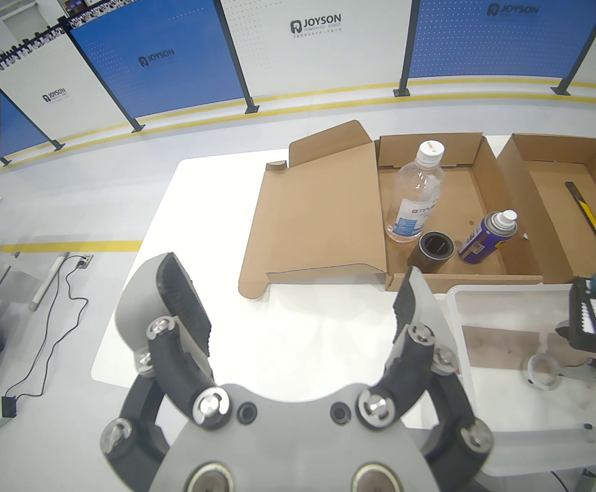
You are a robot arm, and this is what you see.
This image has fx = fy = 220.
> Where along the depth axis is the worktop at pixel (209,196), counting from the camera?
0.571 m
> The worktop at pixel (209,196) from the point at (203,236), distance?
0.125 m
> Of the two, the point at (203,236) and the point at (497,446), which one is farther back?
the point at (203,236)
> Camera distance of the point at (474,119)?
1.670 m
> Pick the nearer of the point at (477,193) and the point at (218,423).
the point at (218,423)
